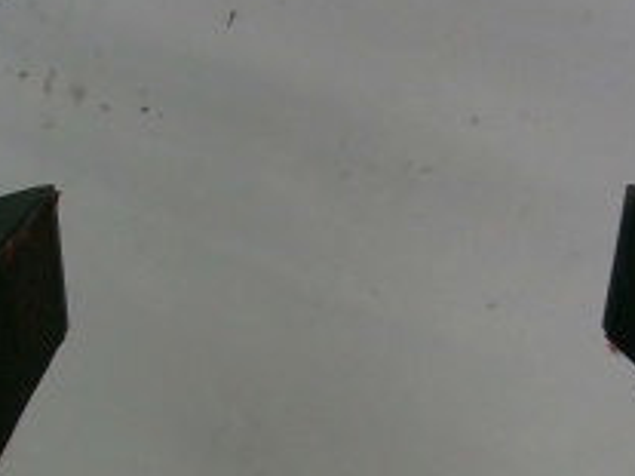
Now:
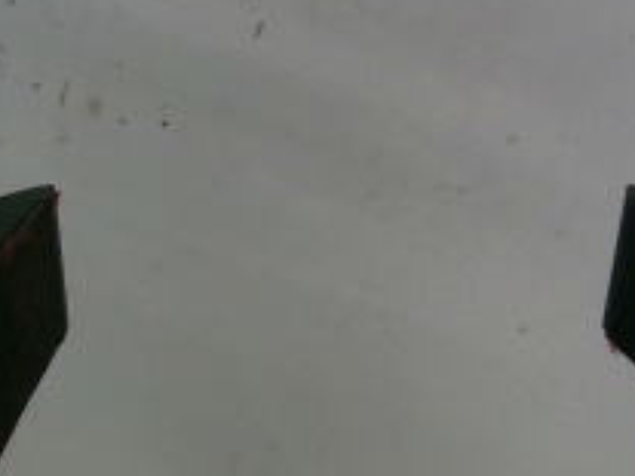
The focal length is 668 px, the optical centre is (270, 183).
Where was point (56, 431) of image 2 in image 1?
[47, 411]
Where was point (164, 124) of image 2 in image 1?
[144, 110]
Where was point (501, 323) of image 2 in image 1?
[471, 300]
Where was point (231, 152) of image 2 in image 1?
[208, 135]
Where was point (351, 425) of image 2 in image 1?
[329, 402]
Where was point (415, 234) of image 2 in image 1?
[385, 214]
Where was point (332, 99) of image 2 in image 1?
[303, 84]
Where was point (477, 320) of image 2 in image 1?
[447, 297]
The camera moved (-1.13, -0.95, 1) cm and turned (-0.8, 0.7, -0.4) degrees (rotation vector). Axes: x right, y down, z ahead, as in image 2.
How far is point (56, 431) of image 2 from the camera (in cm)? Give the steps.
Match in image 1: (47, 411)
Lens distortion: small
Corrected for the turn = (47, 411) rotated by (0.8, -0.7, 0.4) degrees = (37, 400)
Disparity in y = 400 − 431 = -31 px
Pixels from centre = 400 − 183 = 217 px
Depth = (focal length × move down − pixels from centre × move ahead) ÷ disparity = (668 × (-0.95) − 217 × 1) ÷ (-31) = (-634.6 − 217) ÷ (-31) = -851.6 ÷ (-31) = 27.5 cm
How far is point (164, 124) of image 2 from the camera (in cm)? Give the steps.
Match in image 1: (144, 110)
Lens distortion: small
Corrected for the turn = (144, 110) rotated by (0.8, -0.7, 0.4) degrees = (136, 99)
Disparity in x = 136 − 164 = -28 px
Pixels from centre = 136 − 270 = -134 px
Depth = (focal length × move right − pixels from centre × move ahead) ÷ disparity = (668 × (-1.13) − (-134) × 1) ÷ (-28) = (-754.84 − (-134)) ÷ (-28) = -620.84 ÷ (-28) = 22.2 cm
